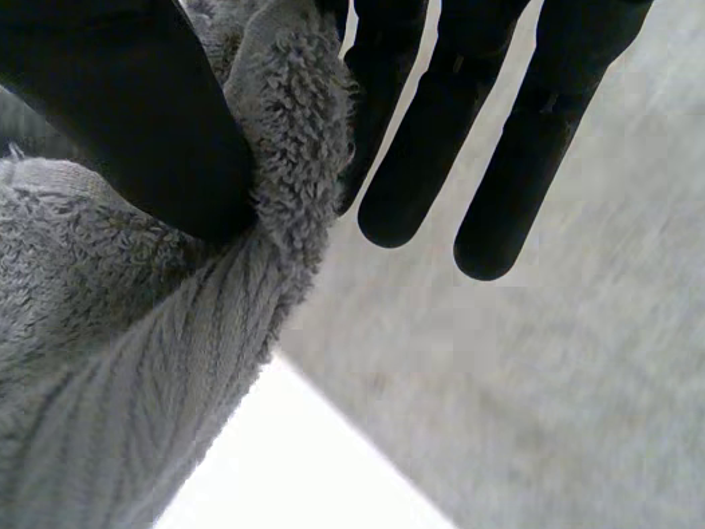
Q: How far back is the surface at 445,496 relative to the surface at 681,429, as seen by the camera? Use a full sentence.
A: Along the optical axis, the surface at 445,496 is offset behind the surface at 681,429 by 89 mm.
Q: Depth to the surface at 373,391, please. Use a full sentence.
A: In this image, the depth of the surface at 373,391 is roughly 712 mm.
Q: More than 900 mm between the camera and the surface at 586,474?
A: no
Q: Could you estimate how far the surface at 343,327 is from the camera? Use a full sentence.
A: From the look of it, the surface at 343,327 is 726 mm from the camera.
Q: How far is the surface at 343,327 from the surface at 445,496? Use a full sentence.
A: Taking depth into account, the surface at 343,327 and the surface at 445,496 are 251 mm apart.
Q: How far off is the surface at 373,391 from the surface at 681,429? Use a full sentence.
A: The straight-line distance between the surface at 681,429 and the surface at 373,391 is 350 mm.
